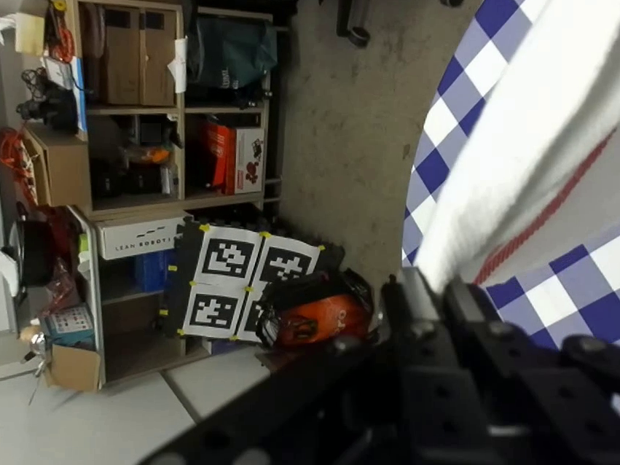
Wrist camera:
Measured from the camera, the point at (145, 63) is 1.9 meters away.
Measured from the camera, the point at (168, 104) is 2.0 meters away.
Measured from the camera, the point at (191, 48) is 1.9 meters away.
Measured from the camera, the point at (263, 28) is 2.1 meters away.
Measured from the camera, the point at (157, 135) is 2.1 meters away.
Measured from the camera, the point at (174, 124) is 2.1 meters away.
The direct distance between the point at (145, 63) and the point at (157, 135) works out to 0.3 meters.
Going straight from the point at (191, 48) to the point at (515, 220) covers 1.9 meters.
